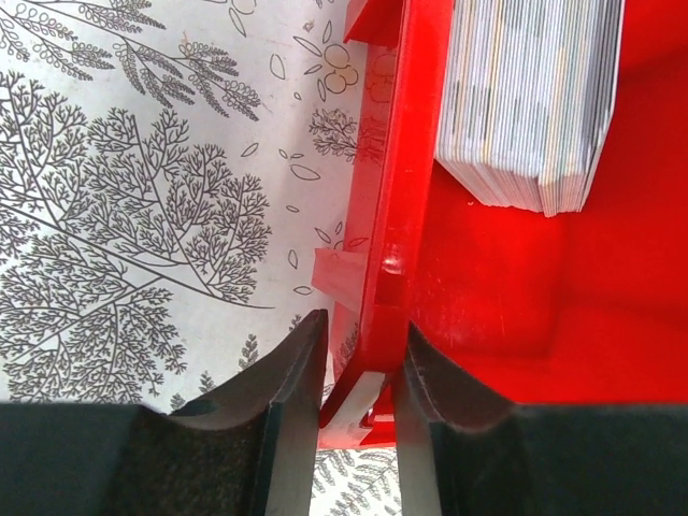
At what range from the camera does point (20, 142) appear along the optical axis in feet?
0.492

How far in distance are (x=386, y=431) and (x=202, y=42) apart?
0.472 feet

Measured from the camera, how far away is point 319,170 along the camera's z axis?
0.173 m

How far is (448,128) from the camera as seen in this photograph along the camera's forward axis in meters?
0.109

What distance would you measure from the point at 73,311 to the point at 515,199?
14.7 centimetres

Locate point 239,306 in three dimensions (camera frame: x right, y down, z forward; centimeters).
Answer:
(-3.7, 1.8, 16.8)

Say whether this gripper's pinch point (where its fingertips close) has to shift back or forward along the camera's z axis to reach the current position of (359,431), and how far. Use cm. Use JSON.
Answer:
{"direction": "back", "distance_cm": 1.9}

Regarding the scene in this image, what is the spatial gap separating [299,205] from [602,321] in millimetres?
121

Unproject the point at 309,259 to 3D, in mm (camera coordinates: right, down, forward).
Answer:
(-13, 1, 173)

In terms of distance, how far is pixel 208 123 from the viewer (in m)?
0.163

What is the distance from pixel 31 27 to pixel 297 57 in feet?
0.274

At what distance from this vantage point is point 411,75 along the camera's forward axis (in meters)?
0.098

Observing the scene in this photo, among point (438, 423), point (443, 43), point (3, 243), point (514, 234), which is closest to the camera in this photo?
point (438, 423)

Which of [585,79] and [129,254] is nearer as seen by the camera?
[585,79]

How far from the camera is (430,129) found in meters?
0.098

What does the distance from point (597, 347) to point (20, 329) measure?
20.0cm

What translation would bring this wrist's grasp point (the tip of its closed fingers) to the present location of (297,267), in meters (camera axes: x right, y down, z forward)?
(-0.022, -0.017, 0.023)

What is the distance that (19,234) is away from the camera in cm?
15.1

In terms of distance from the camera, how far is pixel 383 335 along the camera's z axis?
9.8cm

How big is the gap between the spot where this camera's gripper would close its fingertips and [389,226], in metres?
0.059

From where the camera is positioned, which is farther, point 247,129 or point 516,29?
point 247,129

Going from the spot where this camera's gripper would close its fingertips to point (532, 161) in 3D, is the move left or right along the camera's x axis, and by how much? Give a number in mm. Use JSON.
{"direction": "right", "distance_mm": 42}

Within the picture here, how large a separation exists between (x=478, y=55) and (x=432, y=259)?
0.086 m

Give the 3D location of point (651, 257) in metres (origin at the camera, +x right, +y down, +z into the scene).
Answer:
(0.104, 0.000, 0.151)

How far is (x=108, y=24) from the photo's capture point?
154mm

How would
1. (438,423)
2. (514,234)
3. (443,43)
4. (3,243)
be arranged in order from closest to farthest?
1. (438,423)
2. (443,43)
3. (3,243)
4. (514,234)
